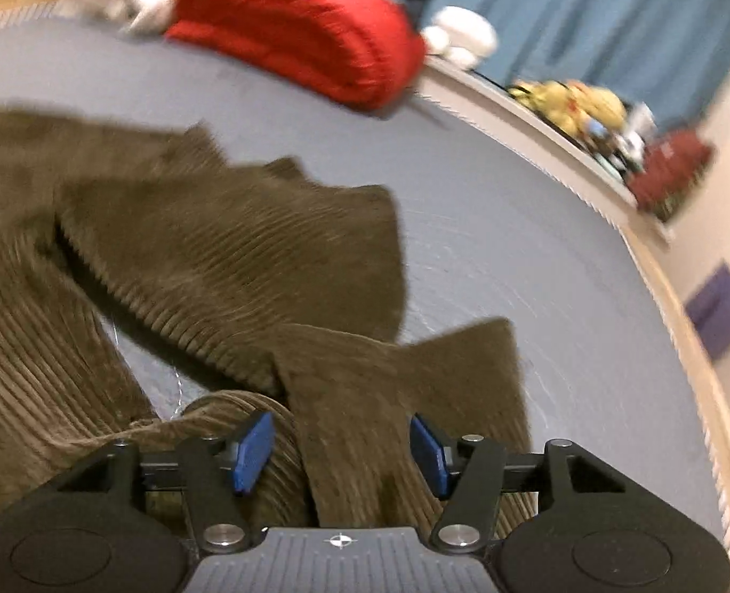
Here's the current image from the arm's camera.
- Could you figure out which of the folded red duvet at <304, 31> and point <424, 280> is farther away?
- The folded red duvet at <304, 31>.
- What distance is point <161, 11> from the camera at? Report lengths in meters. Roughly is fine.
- 0.73 m.
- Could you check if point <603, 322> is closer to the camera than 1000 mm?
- Yes.
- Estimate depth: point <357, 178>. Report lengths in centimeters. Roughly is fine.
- 52 cm.
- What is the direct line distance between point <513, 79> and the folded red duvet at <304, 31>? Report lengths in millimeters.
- 1431 mm.
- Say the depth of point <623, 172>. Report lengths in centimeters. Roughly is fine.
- 131 cm.
